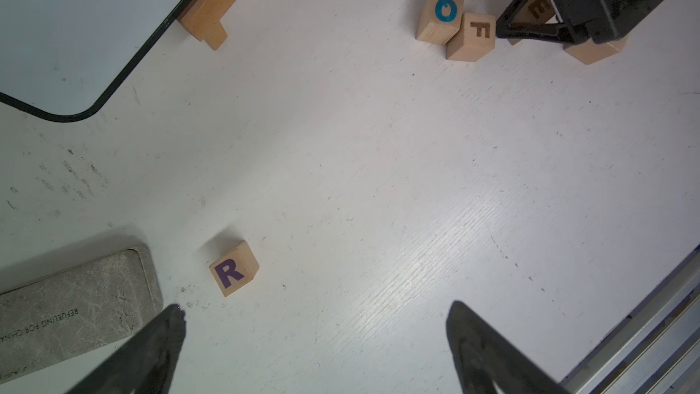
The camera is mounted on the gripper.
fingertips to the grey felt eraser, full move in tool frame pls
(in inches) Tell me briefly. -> The grey felt eraser is 8.7 inches left, 4.7 inches down and 3.2 inches forward.
